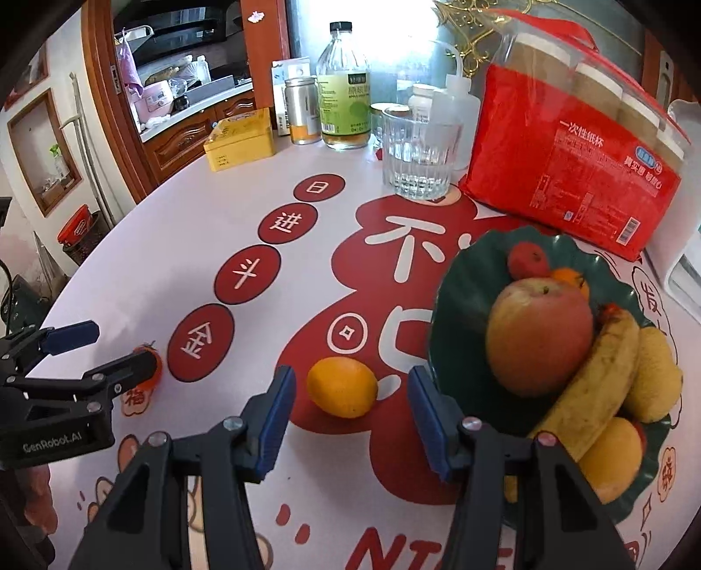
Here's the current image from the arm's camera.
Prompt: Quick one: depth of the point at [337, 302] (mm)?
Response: 183 millimeters.

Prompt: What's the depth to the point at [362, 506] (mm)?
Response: 107 millimeters.

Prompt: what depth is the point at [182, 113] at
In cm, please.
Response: 79.9 centimeters.

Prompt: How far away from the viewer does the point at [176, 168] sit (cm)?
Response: 93.0 centimeters.

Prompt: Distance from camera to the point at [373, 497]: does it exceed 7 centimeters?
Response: Yes.

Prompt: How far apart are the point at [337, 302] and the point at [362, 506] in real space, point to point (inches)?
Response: 5.1 inches.

